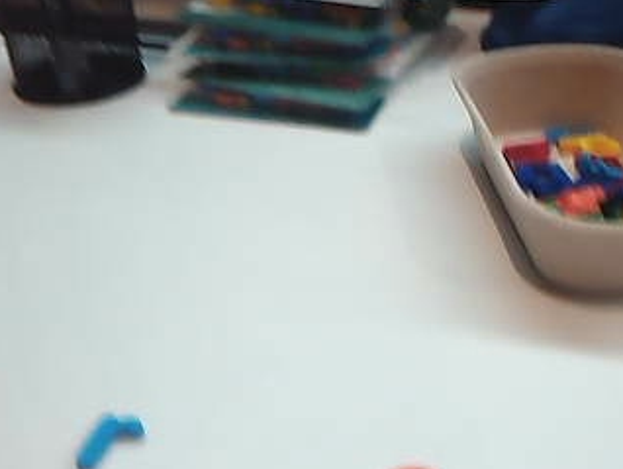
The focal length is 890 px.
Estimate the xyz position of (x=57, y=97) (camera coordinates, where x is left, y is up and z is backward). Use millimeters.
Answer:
(160, 87, -584)

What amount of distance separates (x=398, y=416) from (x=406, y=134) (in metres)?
0.233

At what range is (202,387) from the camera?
0.356 meters

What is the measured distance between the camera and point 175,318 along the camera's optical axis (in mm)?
394

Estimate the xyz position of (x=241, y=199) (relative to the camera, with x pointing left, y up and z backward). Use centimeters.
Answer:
(3.7, 1.9, -47.7)

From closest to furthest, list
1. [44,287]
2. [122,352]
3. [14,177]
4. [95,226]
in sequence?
[122,352], [44,287], [95,226], [14,177]

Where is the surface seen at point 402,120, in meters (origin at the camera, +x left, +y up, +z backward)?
(-0.056, 0.070, -0.544)

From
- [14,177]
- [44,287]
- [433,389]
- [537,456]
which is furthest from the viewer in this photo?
[14,177]

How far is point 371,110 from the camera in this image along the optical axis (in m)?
0.558

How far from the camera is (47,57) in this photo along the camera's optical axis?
1.885ft

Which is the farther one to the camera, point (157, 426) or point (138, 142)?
point (138, 142)

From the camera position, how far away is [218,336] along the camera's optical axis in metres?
0.382

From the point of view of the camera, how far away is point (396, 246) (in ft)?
1.415

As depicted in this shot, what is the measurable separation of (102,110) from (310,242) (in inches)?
8.06

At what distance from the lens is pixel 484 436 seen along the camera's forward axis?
0.324 meters

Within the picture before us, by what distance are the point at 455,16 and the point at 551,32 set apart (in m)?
0.161

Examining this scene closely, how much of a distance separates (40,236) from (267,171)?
0.403 ft

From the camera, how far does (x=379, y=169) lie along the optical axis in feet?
1.627

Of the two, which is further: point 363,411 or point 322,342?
point 322,342

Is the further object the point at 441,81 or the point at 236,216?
the point at 441,81

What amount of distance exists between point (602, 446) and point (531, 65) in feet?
0.842

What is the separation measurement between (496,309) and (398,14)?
282mm

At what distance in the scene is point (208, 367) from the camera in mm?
365
